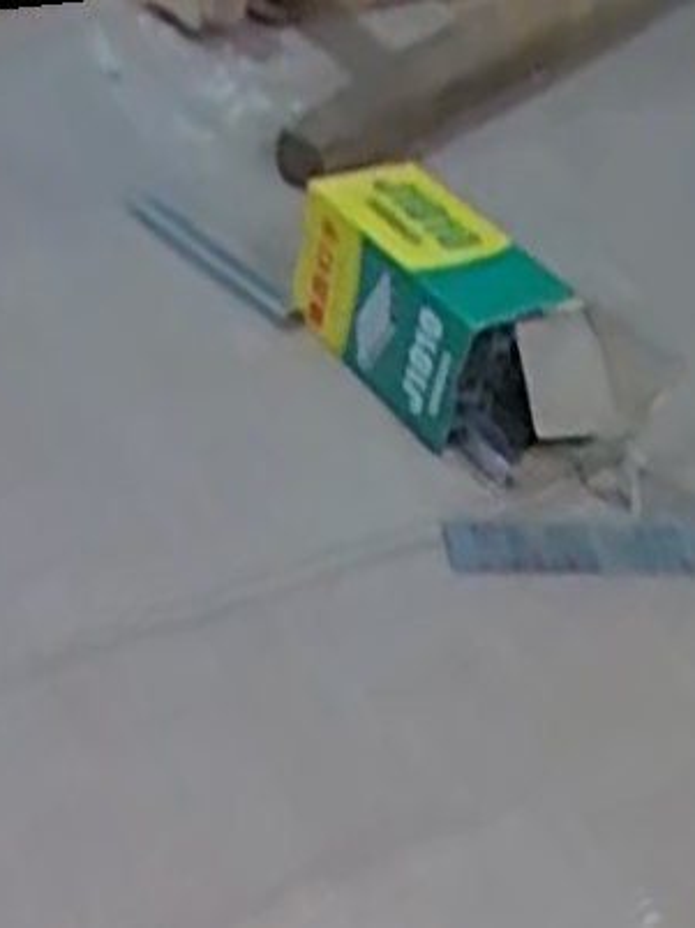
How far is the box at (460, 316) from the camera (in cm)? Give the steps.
Opposite edges: (302, 207), (640, 464)
Actual size ≈ 16.9 cm
Apparent size = sqrt((640 - 302)^2 + (464 - 207)^2) = 425 px
Focal length ≈ 1720 px
Depth = focal length * actual size / apparent size = 1720 * 16.9 / 425 = 68.4 cm
